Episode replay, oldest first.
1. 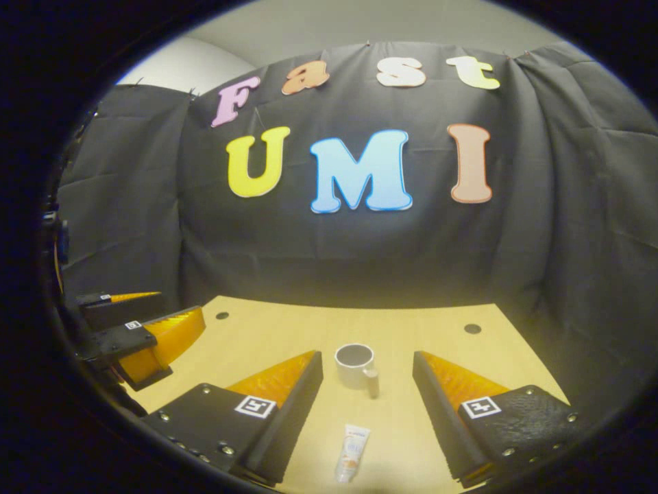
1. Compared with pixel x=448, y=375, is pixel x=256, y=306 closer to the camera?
No.
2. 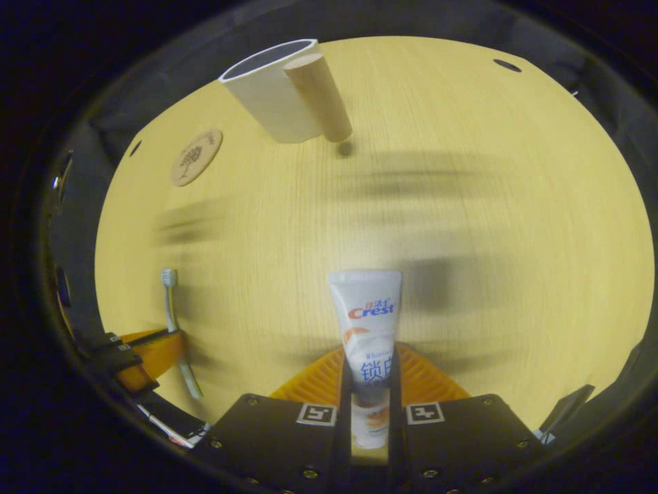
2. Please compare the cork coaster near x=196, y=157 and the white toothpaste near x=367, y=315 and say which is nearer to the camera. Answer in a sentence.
The white toothpaste sits closer.
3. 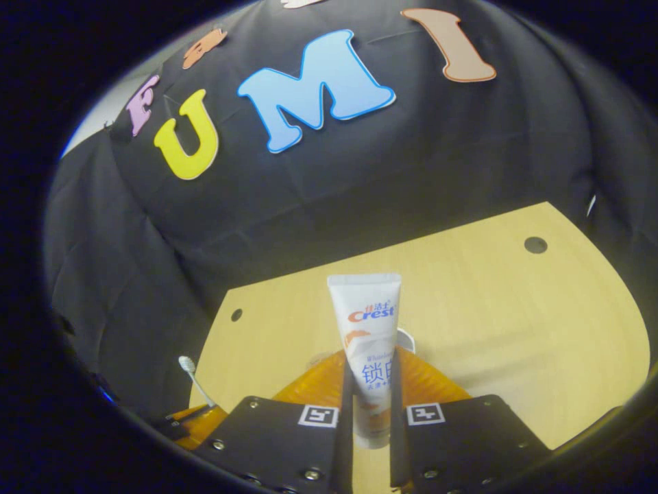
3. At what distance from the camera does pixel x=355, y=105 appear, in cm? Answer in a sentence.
Its depth is about 40.4 centimeters.
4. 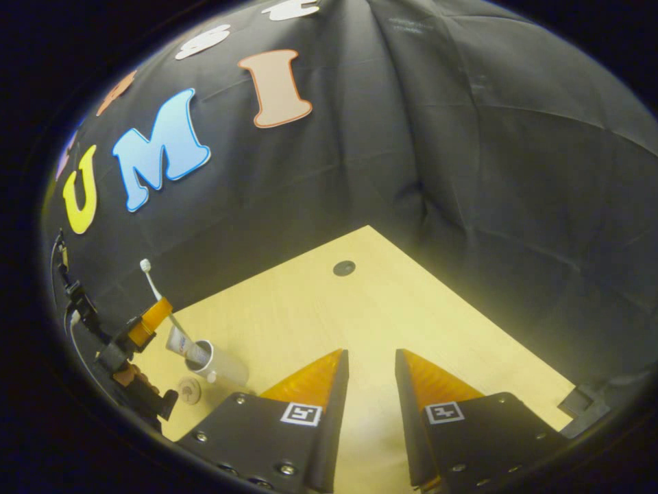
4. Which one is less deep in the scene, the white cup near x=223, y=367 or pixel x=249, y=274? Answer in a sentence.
The nearer one is the white cup near x=223, y=367.
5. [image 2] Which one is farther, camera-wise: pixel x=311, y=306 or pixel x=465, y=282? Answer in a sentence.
I think pixel x=311, y=306.
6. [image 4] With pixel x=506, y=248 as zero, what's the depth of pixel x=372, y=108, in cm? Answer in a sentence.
The gap is 13.1 centimeters.
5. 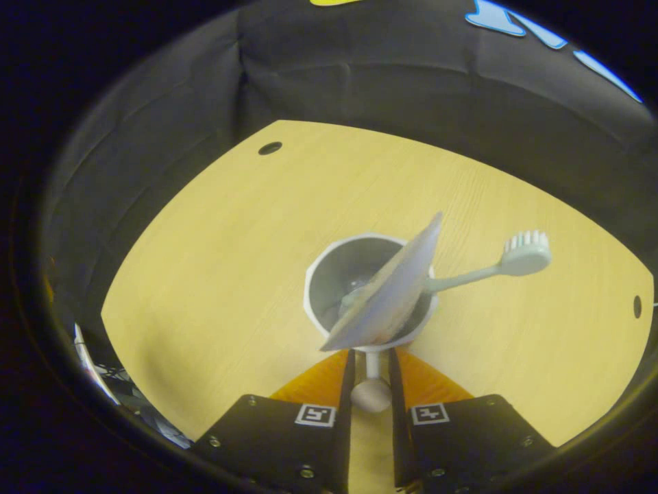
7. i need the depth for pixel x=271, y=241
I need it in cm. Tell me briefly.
26.3 centimeters.
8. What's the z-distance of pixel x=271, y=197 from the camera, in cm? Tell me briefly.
30.7 centimeters.
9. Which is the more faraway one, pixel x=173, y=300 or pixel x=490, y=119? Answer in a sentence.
That's pixel x=490, y=119.
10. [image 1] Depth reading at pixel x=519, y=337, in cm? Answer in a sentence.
That's 40.9 centimeters.
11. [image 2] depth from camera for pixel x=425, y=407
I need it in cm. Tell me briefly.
Somewhere near 5.8 centimeters.
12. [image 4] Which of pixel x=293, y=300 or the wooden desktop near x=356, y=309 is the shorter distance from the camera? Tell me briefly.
The wooden desktop near x=356, y=309, it seems.
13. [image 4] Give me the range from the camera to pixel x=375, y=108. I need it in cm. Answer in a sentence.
I'd estimate 53.5 centimeters.
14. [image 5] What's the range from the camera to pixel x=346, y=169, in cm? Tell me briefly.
31.3 centimeters or so.
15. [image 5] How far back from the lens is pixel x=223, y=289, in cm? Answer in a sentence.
I'd estimate 24.1 centimeters.
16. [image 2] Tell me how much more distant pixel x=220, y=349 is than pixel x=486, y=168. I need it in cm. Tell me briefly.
Roughly 2.5 centimeters farther from the camera.
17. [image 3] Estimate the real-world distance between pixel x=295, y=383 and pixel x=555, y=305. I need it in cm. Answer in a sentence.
The distance is about 40.6 centimeters.
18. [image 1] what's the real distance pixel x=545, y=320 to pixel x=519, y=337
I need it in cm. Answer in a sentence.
My estimate is 26.4 centimeters.
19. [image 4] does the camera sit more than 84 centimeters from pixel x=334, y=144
No.
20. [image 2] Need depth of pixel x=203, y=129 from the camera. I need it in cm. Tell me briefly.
Estimated at 22.0 centimeters.
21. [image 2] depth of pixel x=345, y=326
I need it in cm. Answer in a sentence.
It's roughly 11.3 centimeters from the lens.
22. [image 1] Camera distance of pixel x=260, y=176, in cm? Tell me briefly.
82.3 centimeters or so.
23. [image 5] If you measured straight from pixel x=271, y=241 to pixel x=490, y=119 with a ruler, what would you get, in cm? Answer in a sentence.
They're about 46.9 centimeters apart.
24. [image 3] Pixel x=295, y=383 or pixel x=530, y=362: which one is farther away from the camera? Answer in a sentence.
That would be pixel x=530, y=362.
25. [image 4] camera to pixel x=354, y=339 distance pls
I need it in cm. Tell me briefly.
Roughly 35.2 centimeters.
